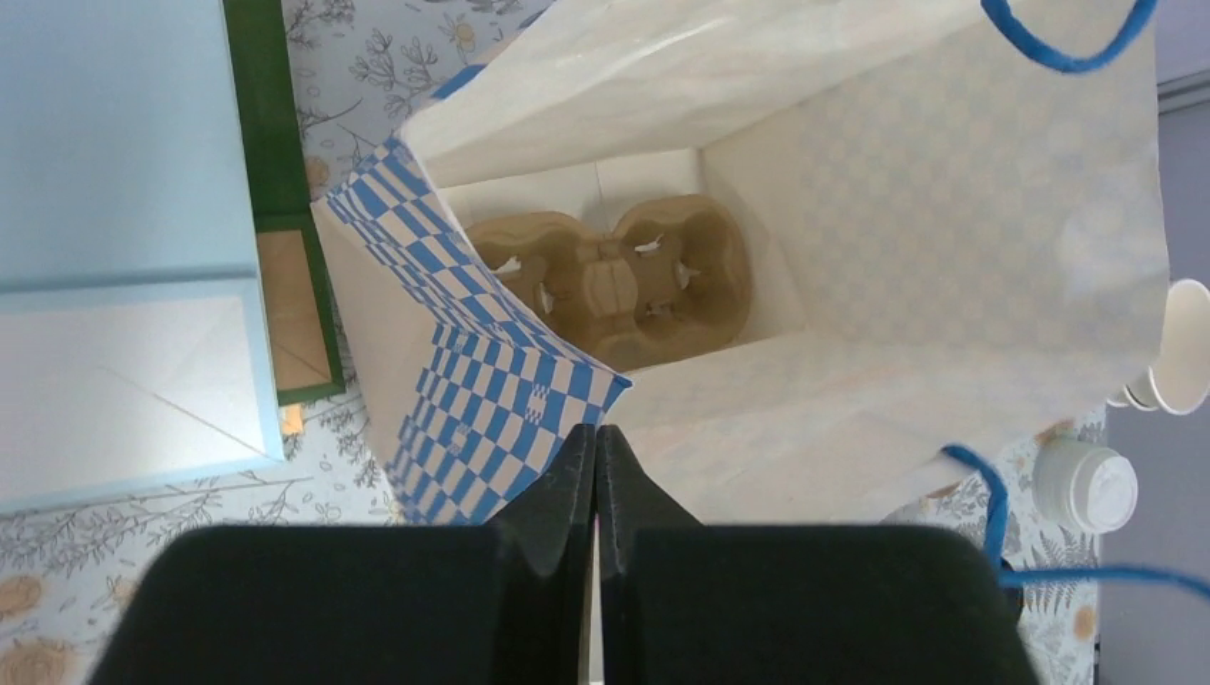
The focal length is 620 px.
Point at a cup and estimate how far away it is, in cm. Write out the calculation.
Location: (1086, 481)
Endpoints: (1075, 529), (1094, 446)
Apparent span = √((1094 - 1075)² + (529 - 446)²) = 85 px
True span ≈ 8.7 cm
Distance from the camera = focal length × true span / apparent span = 620 × 8.7 / 85 = 63.5 cm
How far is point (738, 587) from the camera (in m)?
0.03
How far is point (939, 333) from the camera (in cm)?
31.8
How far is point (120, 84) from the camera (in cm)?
27.4
